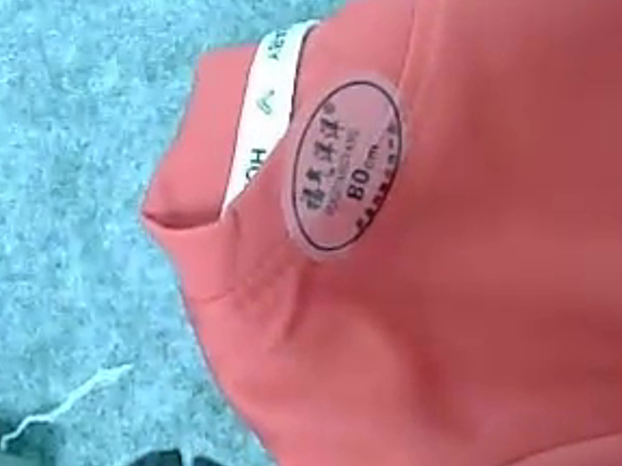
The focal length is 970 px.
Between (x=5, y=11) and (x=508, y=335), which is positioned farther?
(x=5, y=11)

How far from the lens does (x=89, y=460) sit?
0.715 ft

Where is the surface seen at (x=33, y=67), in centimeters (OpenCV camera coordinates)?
(-6.7, -4.0, 23.4)

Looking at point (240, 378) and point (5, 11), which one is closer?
point (240, 378)

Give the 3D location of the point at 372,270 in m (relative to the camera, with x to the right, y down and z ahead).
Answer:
(0.012, 0.007, 0.193)

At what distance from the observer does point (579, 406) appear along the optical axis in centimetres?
18.9

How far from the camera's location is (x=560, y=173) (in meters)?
0.203

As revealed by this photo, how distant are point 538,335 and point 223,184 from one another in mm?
71

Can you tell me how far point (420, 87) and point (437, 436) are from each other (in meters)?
0.070

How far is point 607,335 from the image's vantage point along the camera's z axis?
19.0cm

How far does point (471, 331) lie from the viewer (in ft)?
0.630

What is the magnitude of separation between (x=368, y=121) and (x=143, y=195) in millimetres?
56

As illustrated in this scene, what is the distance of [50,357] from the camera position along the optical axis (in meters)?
0.223

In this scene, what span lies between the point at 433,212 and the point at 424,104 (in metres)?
0.023

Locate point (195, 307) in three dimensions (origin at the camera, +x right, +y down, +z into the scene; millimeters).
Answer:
(-24, 15, 201)

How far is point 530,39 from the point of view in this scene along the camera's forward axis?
203 mm

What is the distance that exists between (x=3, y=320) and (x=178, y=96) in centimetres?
6.7

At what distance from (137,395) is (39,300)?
0.033m

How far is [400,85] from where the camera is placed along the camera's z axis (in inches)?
7.95

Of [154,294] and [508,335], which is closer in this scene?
[508,335]

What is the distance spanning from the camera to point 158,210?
0.215m
